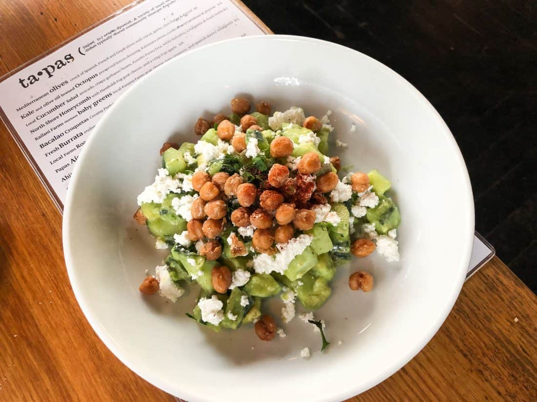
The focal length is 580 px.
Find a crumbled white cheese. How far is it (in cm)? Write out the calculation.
Pixel: (282, 256)
Edge pixels: (255, 271), (312, 237)
Size in the image = sqrt((312 - 255)**2 + (271 - 237)**2) = 66 px
Real size ~ 3.1 cm
Distance from the camera = focal length * real size / size in the image = 580 * 3.1 / 66 = 27.2 cm
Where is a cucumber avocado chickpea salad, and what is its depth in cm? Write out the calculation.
Pixel: (261, 218)
Edge pixels: (138, 222), (396, 207)
Size in the image = sqrt((396 - 138)**2 + (222 - 207)**2) = 258 px
Real size ~ 12.4 cm
Distance from the camera = focal length * real size / size in the image = 580 * 12.4 / 258 = 27.9 cm
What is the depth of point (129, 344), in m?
0.257
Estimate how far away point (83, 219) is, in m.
0.275
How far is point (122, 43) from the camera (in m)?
0.349
